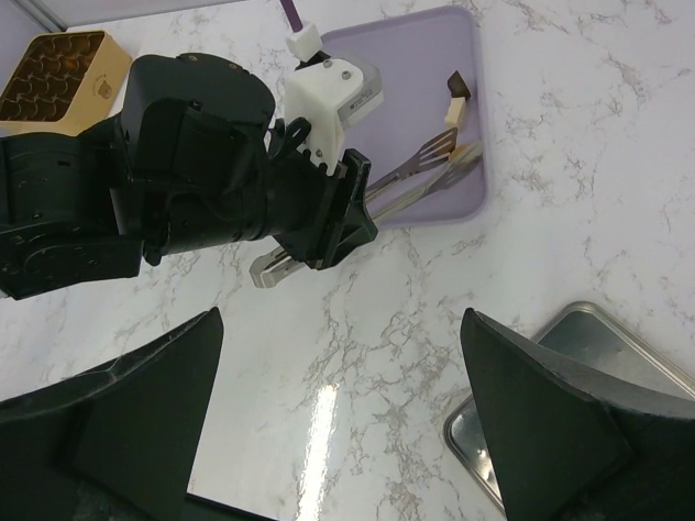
Operator: Depth estimate for the point at (387,131), please.
Robot: 0.523 meters
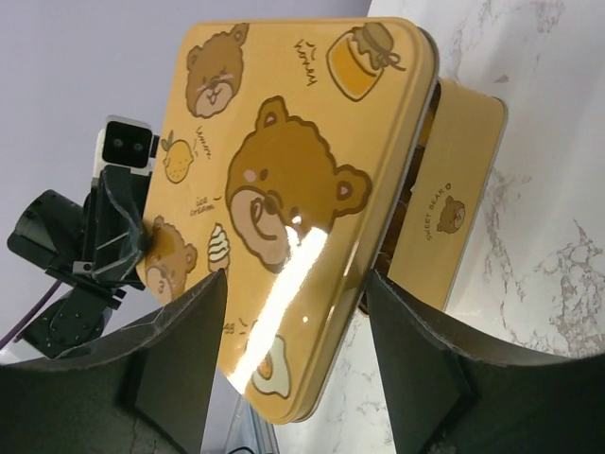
Operator: Depth estimate for the point at (87,22), please.
Robot: 0.472 meters
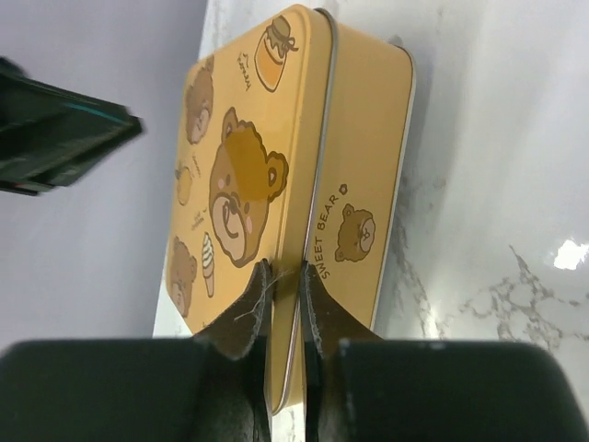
Operator: Depth estimate for the point at (242,233), please.
Robot: 0.171 meters
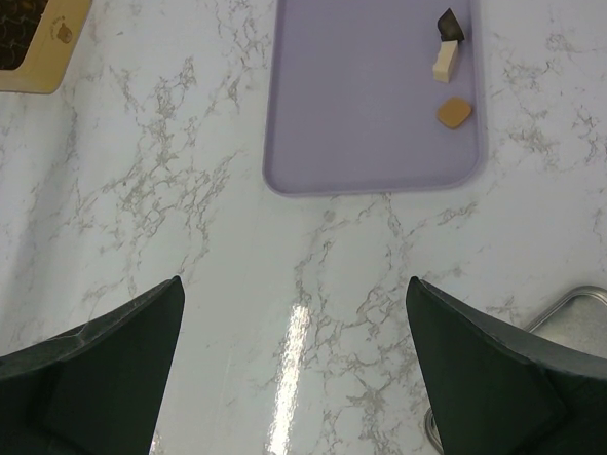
Operator: Depth estimate for the point at (152,356), please.
Robot: 0.117 meters
